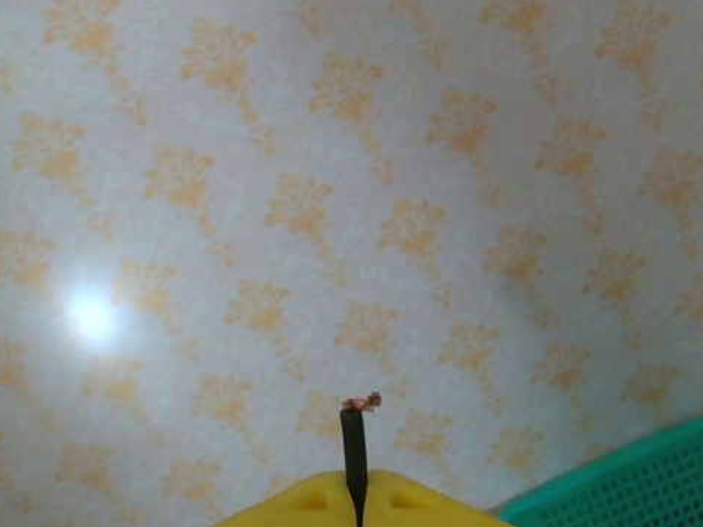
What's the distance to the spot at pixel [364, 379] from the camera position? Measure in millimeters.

approximately 513mm

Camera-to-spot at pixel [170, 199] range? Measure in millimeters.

approximately 451mm

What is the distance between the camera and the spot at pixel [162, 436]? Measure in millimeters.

approximately 516mm

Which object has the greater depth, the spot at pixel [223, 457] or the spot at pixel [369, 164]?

the spot at pixel [223, 457]

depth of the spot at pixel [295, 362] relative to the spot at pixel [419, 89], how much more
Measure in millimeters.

approximately 66mm

